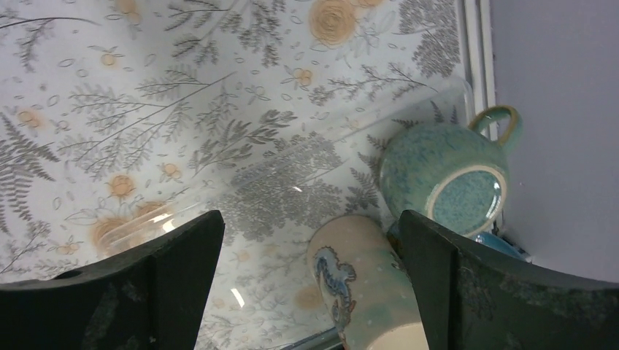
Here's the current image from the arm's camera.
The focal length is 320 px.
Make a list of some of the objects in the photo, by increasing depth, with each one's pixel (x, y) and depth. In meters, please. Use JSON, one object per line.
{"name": "green ceramic mug", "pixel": [452, 175], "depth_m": 0.244}
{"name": "white mug", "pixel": [367, 292], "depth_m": 0.254}
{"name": "clear plastic tray", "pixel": [263, 293], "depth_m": 0.364}

